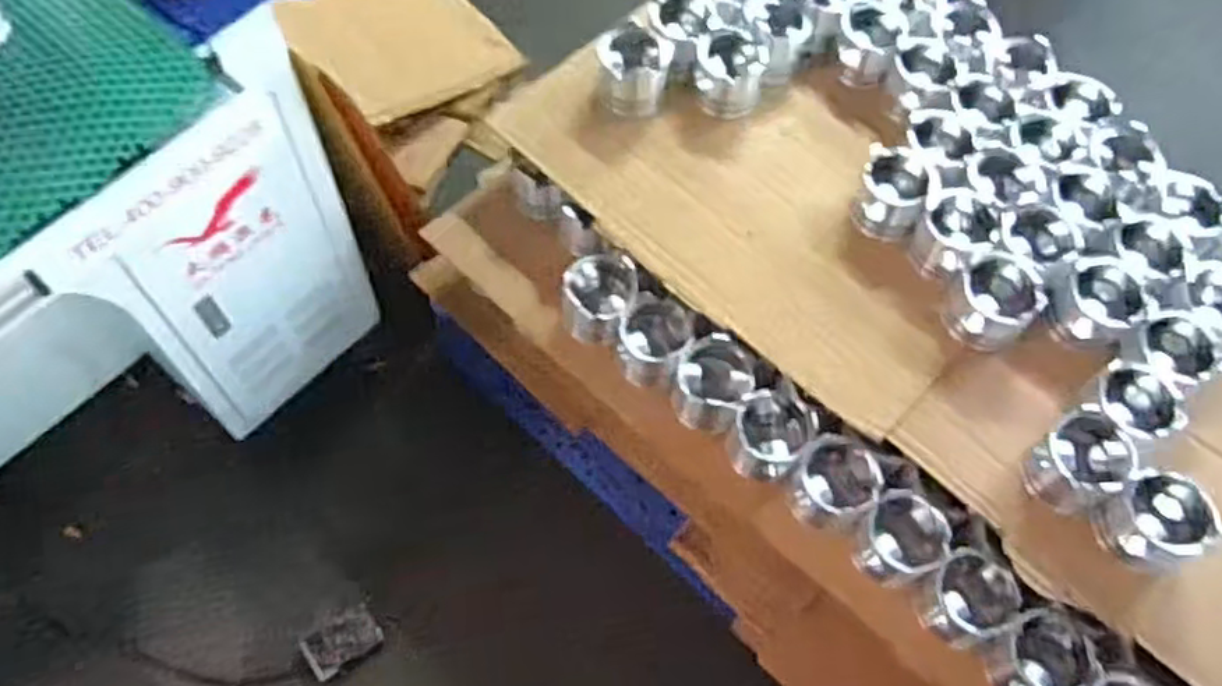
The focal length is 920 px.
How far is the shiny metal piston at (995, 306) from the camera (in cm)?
109.2
